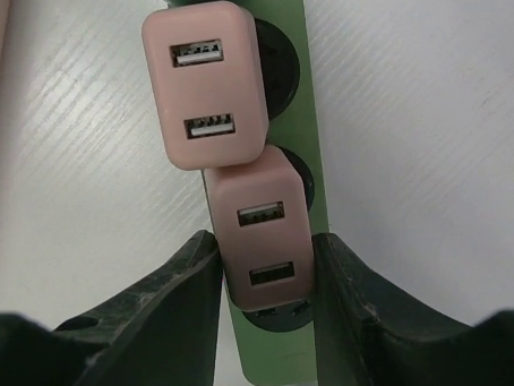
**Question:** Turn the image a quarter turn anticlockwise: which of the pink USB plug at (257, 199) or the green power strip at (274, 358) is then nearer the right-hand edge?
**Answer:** the green power strip

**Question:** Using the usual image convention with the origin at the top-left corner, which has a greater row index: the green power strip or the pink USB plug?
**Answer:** the green power strip

